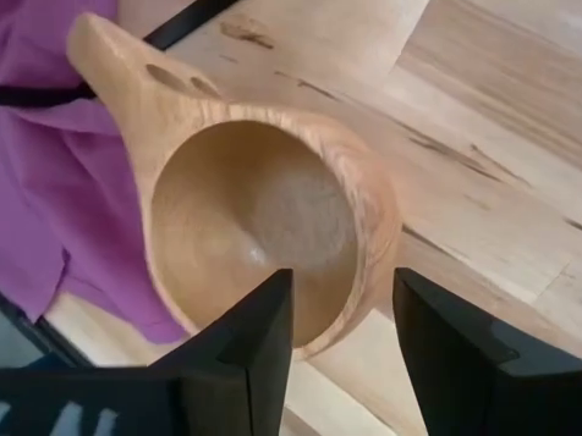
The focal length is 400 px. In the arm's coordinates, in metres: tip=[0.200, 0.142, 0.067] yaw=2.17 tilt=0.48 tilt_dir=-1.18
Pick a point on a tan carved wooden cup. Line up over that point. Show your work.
Tan carved wooden cup: at (267, 228)
Going straight down, the gripper lands at: (363, 269)
Gap right in the image: about -0.064 m
Gap up in the image: about -0.008 m (measured parallel to the ground, though from here the point appears above the landing spot)
Image right, in the arm's axes = (cos(yaw), sin(yaw)) = (cos(2.17), sin(2.17)) = (-0.564, 0.826)
Image up, in the arm's axes = (-sin(yaw), cos(yaw)) = (-0.826, -0.564)
Move = gap right * image right + gap up * image up = -0.064 * (-0.564, 0.826) + (-0.008) * (-0.826, -0.564) = (0.043, -0.048) m
Target = tip + move = (0.200, 0.142) + (0.043, -0.048) = (0.243, 0.094) m
Distance to move = sqrt(0.043^2 + (-0.048)^2) = 0.064 m
Lined up to begin with (within 0.02 m)? 0.064 >= 0.02, so no
